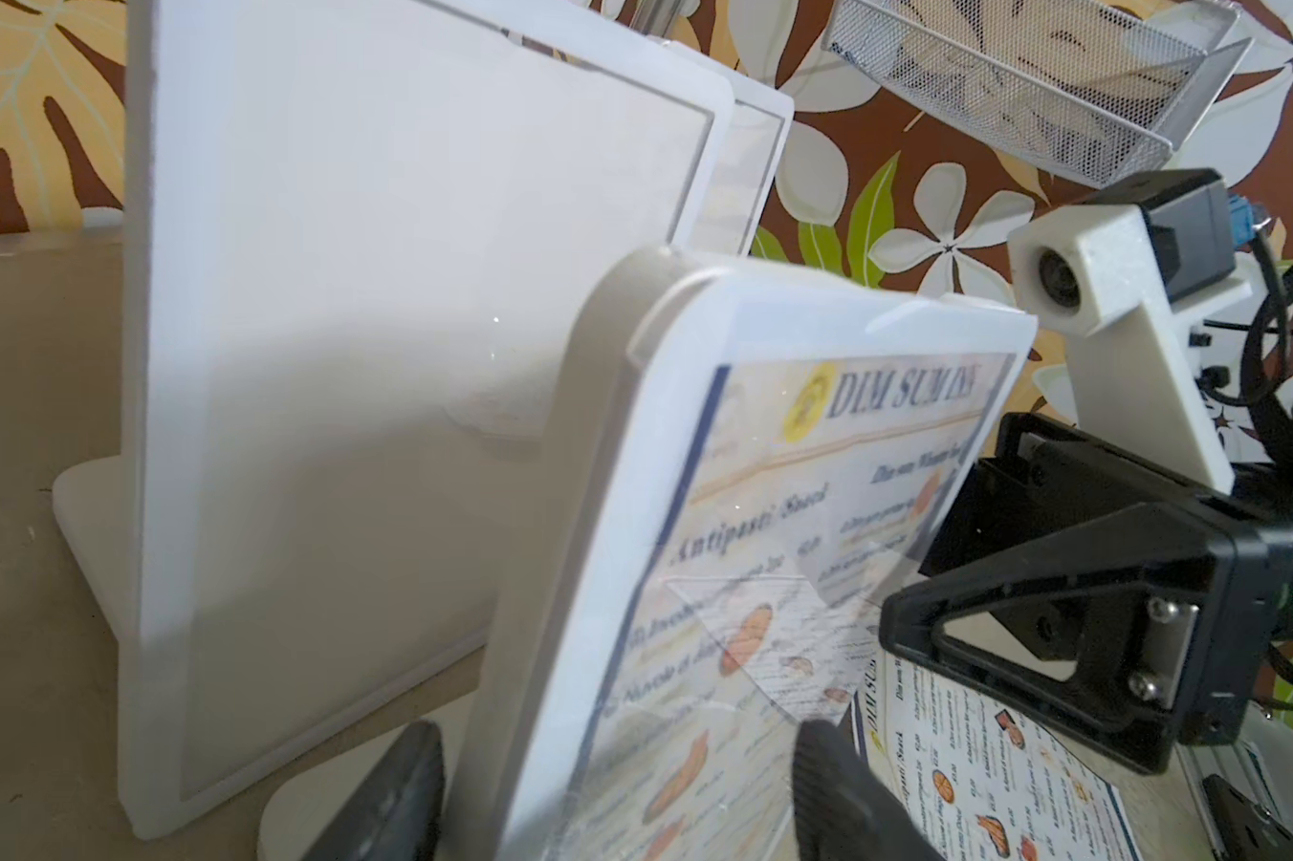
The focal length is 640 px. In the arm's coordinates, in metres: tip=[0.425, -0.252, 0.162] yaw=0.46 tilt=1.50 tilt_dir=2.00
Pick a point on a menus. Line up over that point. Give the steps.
Menus: at (1019, 814)
Going straight down, the gripper lands at: (629, 755)
Gap right in the image ~ 0.314 m
Gap up in the image ~ 0.136 m, ignoring height (the point only appears below the landing spot because of the viewpoint)
Image right, in the arm's axes = (cos(yaw), sin(yaw)) = (cos(0.46), sin(0.46)) = (0.896, 0.444)
Image up, in the arm's axes = (-sin(yaw), cos(yaw)) = (-0.444, 0.896)
Move = gap right * image right + gap up * image up = 0.314 * (0.896, 0.444) + 0.136 * (-0.444, 0.896) = (0.221, 0.261) m
Target = tip + move = (0.425, -0.252) + (0.221, 0.261) = (0.646, 0.009) m
Distance to move = sqrt(0.221**2 + 0.261**2) = 0.342 m
Lined up before moving (within 0.02 m)? 0.342 >= 0.02, so no
